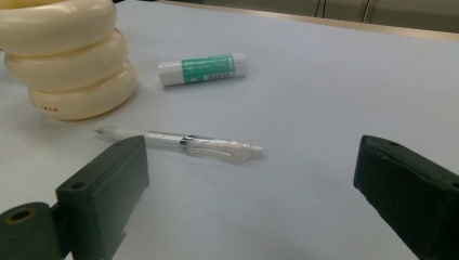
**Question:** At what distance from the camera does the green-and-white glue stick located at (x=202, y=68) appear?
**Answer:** approximately 0.253 meters

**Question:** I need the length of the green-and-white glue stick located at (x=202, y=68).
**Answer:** approximately 0.093 meters

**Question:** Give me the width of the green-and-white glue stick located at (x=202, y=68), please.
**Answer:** approximately 0.024 meters

